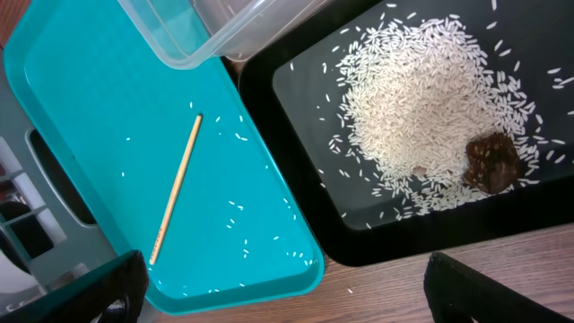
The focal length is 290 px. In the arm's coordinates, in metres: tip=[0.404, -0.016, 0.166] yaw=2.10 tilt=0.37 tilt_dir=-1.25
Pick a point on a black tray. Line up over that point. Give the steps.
Black tray: at (531, 209)
Going straight down, the gripper lands at: (357, 137)
Gap right in the image ≈ 0.128 m
Gap up in the image ≈ -0.038 m
Image right, in the arm's axes = (cos(yaw), sin(yaw)) = (cos(2.10), sin(2.10)) = (-0.505, 0.863)
Image up, in the arm's axes = (-sin(yaw), cos(yaw)) = (-0.863, -0.505)
Move = gap right × image right + gap up × image up = 0.128 × (-0.505, 0.863) + (-0.038) × (-0.863, -0.505) = (-0.032, 0.130) m
Target = tip + move = (0.404, -0.016) + (-0.032, 0.130) = (0.372, 0.114) m
Distance to move = √((-0.032)² + 0.130²) = 0.134 m
Lined up already (within 0.02 m)? 0.134 ≥ 0.02, so no
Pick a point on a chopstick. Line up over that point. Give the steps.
Chopstick: at (184, 162)
Going straight down, the gripper lands at: (357, 137)
Gap right in the image ≈ -0.184 m
Gap up in the image ≈ -0.049 m
Image right, in the arm's axes = (cos(yaw), sin(yaw)) = (cos(2.10), sin(2.10)) = (-0.505, 0.863)
Image up, in the arm's axes = (-sin(yaw), cos(yaw)) = (-0.863, -0.505)
Move = gap right × image right + gap up × image up = -0.184 × (-0.505, 0.863) + (-0.049) × (-0.863, -0.505) = (0.135, -0.134) m
Target = tip + move = (0.404, -0.016) + (0.135, -0.134) = (0.539, -0.150) m
Distance to move = √(0.135² + (-0.134)²) = 0.190 m
Lined up already (within 0.02 m)? 0.190 ≥ 0.02, so no
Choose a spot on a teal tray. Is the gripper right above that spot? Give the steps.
Teal tray: at (100, 94)
Going straight down, the gripper lands at: (357, 137)
Gap right in the image ≈ -0.298 m
Gap up in the image ≈ 0.019 m
Image right, in the arm's axes = (cos(yaw), sin(yaw)) = (cos(2.10), sin(2.10)) = (-0.505, 0.863)
Image up, in the arm's axes = (-sin(yaw), cos(yaw)) = (-0.863, -0.505)
Move = gap right × image right + gap up × image up = -0.298 × (-0.505, 0.863) + 0.019 × (-0.863, -0.505) = (0.134, -0.267) m
Target = tip + move = (0.404, -0.016) + (0.134, -0.267) = (0.538, -0.283) m
Distance to move = √(0.134² + (-0.267)²) = 0.299 m
Lined up (within 0.02 m)? 0.299 ≥ 0.02, so no
